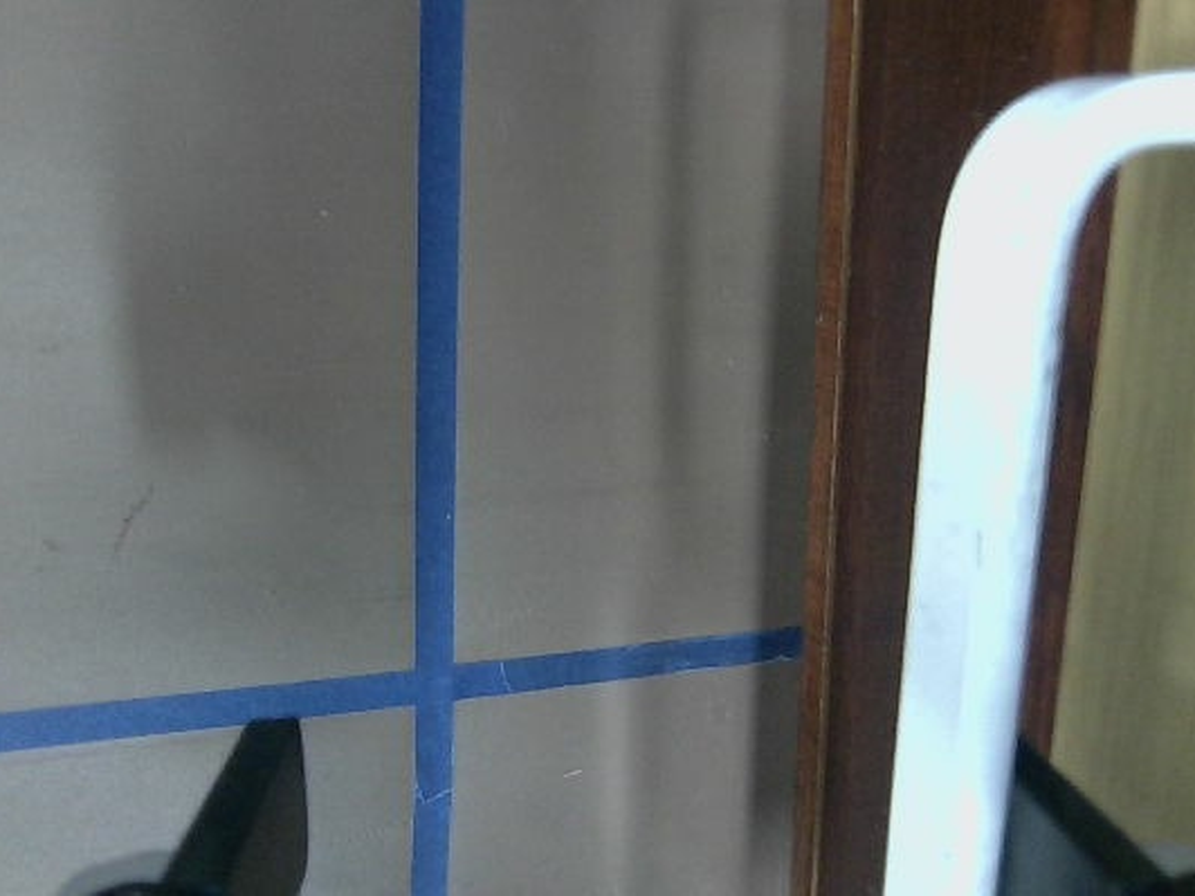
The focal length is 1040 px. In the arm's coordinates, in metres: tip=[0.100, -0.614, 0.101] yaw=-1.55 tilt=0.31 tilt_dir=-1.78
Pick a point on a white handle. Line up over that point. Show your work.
White handle: at (1029, 178)
Spot straight below the gripper: (463, 524)
Offset right in the picture ≈ 0.040 m
Offset up in the picture ≈ 0.083 m
Picture right, in the arm's axes = (cos(yaw), sin(yaw)) = (cos(-1.55), sin(-1.55)) = (0.021, -1.000)
Picture up, in the arm's axes = (-sin(yaw), cos(yaw)) = (1.000, 0.021)
Move = offset right × picture right + offset up × picture up = 0.040 × (0.021, -1.000) + 0.083 × (1.000, 0.021) = (0.084, -0.038) m
New position = tip + move = (0.100, -0.614) + (0.084, -0.038) = (0.184, -0.652) m
Length of the move = √(0.084² + (-0.038)²) = 0.092 m
Lined up to begin with (within 0.02 m)? 0.092 ≥ 0.02, so no
